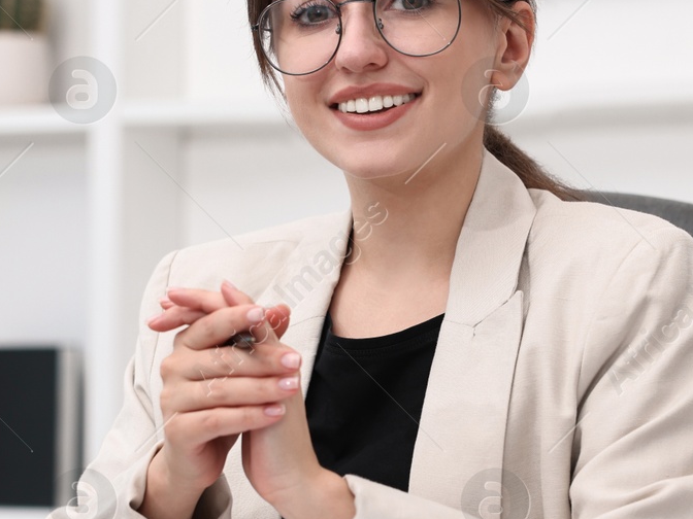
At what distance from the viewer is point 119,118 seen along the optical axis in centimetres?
265

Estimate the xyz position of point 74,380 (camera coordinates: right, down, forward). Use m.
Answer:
(-0.48, 0.21, 2.73)

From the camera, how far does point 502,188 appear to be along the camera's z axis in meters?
1.48

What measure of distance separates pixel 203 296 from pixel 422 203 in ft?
1.34

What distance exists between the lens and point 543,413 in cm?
130

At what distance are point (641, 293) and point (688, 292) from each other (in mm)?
43

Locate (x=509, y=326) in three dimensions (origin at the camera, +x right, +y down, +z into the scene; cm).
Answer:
(14, 6, 134)

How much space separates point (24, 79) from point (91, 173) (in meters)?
0.25

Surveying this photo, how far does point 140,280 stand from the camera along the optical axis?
106 inches

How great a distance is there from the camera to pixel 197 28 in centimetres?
280

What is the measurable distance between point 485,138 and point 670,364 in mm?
413

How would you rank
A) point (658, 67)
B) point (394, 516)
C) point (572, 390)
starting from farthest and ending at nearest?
point (658, 67), point (572, 390), point (394, 516)

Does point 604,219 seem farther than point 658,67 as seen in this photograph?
No

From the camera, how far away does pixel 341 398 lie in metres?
1.45

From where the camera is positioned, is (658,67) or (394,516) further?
(658,67)

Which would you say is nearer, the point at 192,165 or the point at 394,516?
the point at 394,516

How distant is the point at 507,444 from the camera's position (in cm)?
131

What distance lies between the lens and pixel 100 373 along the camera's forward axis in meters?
2.62

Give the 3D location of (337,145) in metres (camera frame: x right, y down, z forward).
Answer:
(-0.01, -0.11, 1.47)

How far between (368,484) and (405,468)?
0.31 meters

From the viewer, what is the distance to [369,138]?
1450 mm

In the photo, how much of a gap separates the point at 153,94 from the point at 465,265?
1417 mm

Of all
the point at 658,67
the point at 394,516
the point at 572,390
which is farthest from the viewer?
the point at 658,67
